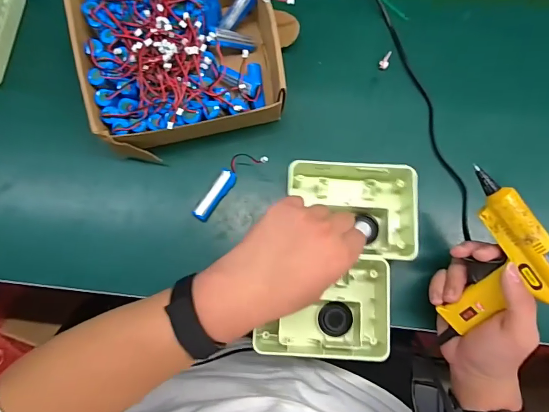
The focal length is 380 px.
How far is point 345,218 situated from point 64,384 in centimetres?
27.4

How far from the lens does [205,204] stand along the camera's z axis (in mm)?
452

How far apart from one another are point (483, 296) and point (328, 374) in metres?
0.223

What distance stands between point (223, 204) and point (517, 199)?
0.320 metres

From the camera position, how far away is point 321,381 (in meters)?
0.480

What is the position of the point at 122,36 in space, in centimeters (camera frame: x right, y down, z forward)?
(-16.6, -18.5, 42.1)

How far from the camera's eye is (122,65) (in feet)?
1.375

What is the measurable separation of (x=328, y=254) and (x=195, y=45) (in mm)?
263

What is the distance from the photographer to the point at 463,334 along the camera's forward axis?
1.298 ft

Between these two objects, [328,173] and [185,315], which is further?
[328,173]

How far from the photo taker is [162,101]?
414mm

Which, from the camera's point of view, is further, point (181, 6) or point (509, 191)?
point (181, 6)

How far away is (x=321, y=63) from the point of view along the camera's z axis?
0.504 m

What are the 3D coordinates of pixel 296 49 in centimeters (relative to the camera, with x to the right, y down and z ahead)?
(2.8, -20.7, 50.7)

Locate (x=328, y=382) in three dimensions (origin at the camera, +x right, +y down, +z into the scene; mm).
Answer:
(69, 224, 488)

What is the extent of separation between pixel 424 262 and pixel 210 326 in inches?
12.28

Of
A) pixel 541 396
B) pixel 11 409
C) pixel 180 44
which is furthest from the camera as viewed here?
pixel 541 396

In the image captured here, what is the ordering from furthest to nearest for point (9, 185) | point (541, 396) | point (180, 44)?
point (541, 396), point (9, 185), point (180, 44)

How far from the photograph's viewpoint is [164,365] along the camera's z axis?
32.2cm

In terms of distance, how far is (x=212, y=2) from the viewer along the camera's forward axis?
1.511 ft

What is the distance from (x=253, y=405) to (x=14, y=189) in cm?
38.1

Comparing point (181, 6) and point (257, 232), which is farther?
point (181, 6)

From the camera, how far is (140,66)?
1.344 ft
